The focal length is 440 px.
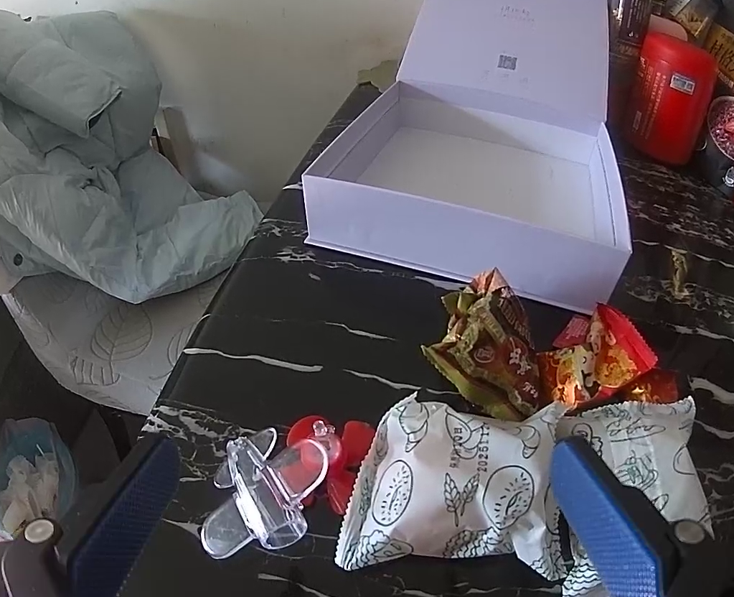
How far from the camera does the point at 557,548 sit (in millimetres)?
158

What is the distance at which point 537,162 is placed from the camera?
417mm

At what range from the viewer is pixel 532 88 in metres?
0.40

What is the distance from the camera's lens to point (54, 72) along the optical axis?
1.616 feet

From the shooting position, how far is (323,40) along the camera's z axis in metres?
0.66

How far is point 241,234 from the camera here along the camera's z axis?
0.73m

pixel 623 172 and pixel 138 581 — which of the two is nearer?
pixel 138 581

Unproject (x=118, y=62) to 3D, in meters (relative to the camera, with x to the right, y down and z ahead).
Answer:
(-0.457, -0.436, 0.635)

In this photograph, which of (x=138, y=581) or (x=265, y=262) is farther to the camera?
(x=265, y=262)

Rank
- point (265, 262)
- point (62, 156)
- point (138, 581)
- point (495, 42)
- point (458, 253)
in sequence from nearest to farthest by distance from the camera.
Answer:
point (138, 581)
point (458, 253)
point (265, 262)
point (495, 42)
point (62, 156)

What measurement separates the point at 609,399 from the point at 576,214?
202 millimetres

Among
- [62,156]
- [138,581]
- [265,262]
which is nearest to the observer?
[138,581]

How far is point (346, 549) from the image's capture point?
168mm

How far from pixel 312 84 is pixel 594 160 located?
0.53 m

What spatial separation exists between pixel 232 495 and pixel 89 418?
91.6 cm

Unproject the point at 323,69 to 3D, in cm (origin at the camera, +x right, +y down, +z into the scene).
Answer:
(-7.5, -40.1, 69.8)

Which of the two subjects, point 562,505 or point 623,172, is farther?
point 623,172

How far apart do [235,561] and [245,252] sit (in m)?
0.23

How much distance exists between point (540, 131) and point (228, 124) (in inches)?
25.12

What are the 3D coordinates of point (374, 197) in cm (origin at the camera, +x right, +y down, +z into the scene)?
(0.5, -6.5, 28.0)

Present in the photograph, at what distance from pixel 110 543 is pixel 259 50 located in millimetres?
809

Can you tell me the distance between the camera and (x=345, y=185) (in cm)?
28.3

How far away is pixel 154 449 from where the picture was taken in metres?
0.09
